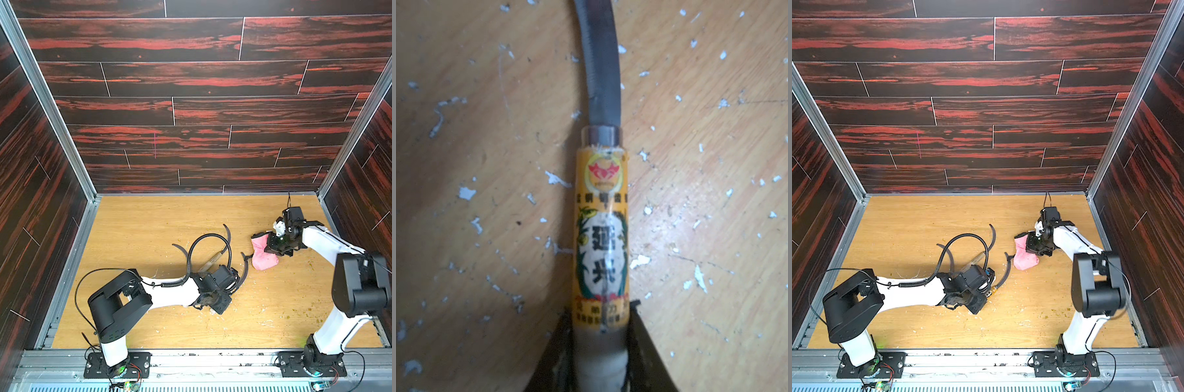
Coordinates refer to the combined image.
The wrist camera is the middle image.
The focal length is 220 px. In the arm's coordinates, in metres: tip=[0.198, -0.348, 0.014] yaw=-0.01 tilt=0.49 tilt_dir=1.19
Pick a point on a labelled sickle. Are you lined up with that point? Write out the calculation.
Labelled sickle: pixel (601, 238)
Where the gripper would land: (596, 323)
Offset right in the picture ≈ 0.000 m
Offset up in the picture ≈ 0.037 m
Picture right, in the arm's axes = (cos(yaw), sin(yaw)) = (cos(-0.01), sin(-0.01)) = (1.000, -0.010)
Picture up, in the arm's axes = (-sin(yaw), cos(yaw)) = (0.010, 1.000)
Move = offset right * picture right + offset up * picture up = 0.000 * (1.000, -0.010) + 0.037 * (0.010, 1.000) = (0.000, 0.037) m
Target = tip + move = (0.198, -0.348) + (0.000, 0.037) = (0.198, -0.311) m
Distance to move = sqrt(0.000^2 + 0.037^2) = 0.037 m
Lined up (within 0.02 m)? 0.037 >= 0.02, so no
